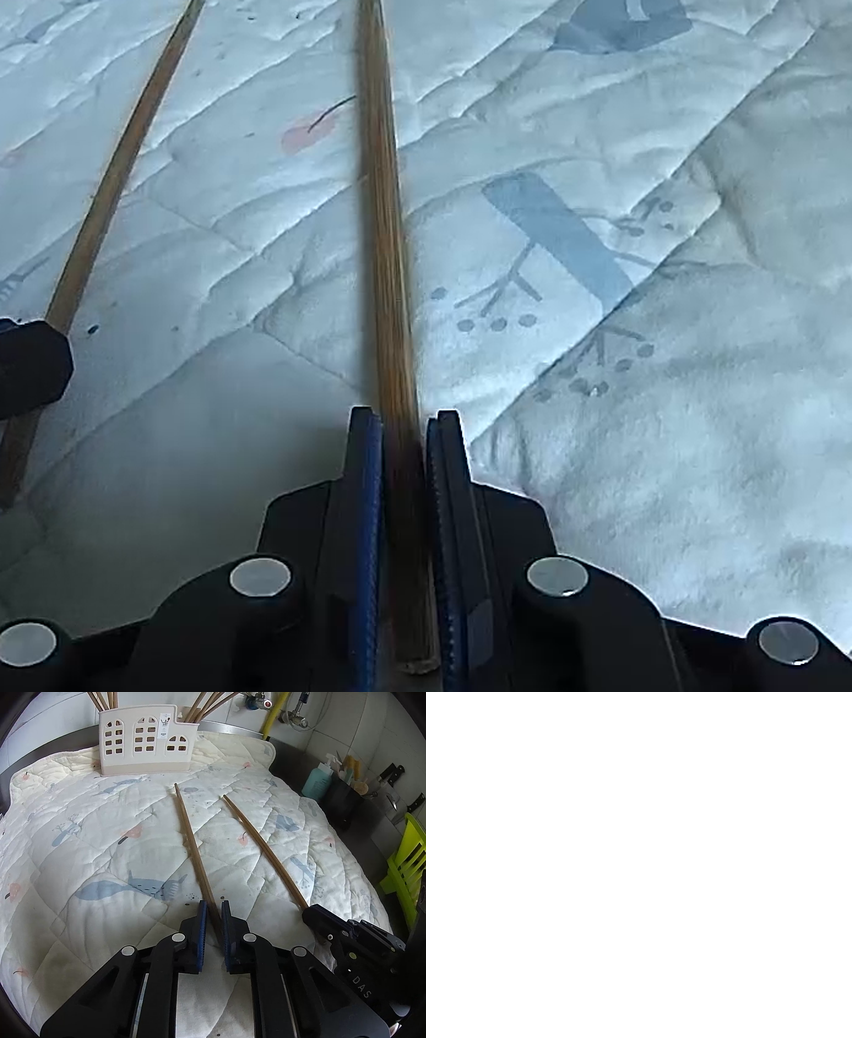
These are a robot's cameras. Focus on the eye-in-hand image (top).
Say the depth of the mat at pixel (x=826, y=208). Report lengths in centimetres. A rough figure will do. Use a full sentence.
The distance from the camera to the mat at pixel (x=826, y=208) is 14 cm.
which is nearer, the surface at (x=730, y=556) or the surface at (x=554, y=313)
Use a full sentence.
From the camera's viewpoint, the closer of the surface at (x=730, y=556) and the surface at (x=554, y=313) is the surface at (x=730, y=556).
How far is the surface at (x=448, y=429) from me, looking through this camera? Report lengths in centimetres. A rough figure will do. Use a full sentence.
The distance between the camera and the surface at (x=448, y=429) comes out to 11 cm.
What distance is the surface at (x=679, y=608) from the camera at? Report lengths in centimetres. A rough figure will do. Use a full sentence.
The distance between the lens and the surface at (x=679, y=608) is 10 cm.
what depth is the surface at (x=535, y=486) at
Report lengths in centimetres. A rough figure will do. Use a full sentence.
The distance from the camera to the surface at (x=535, y=486) is 12 cm.
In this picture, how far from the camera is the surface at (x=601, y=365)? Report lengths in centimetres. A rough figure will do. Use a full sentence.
Along the camera's viewing axis, the surface at (x=601, y=365) is 13 cm out.
